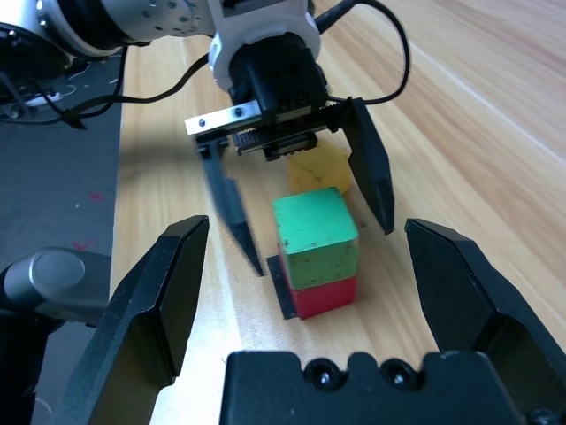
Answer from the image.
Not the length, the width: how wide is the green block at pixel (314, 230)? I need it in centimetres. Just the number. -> 4.2
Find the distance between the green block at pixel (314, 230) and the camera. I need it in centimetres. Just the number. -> 19.3
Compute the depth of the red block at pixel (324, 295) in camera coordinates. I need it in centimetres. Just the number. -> 21.9
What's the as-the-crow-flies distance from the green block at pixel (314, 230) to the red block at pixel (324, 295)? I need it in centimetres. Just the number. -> 5.0
